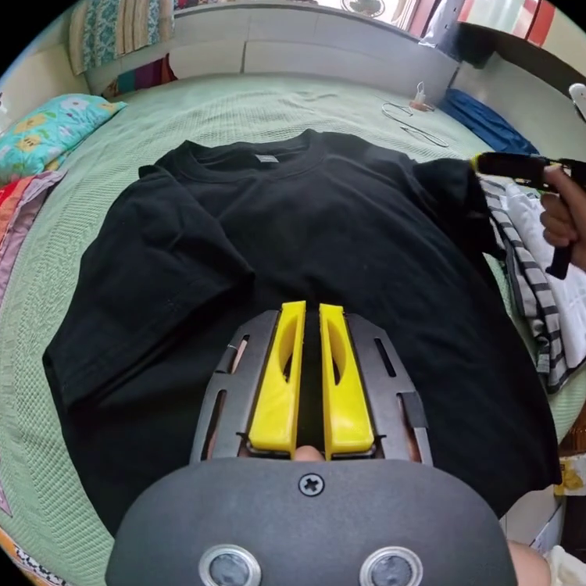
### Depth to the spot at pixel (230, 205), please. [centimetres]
23.3 cm.

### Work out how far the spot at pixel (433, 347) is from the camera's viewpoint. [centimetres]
18.1 cm.

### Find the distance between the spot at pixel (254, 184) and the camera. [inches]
10.0 in.

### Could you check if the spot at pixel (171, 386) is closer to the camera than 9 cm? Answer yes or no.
No.

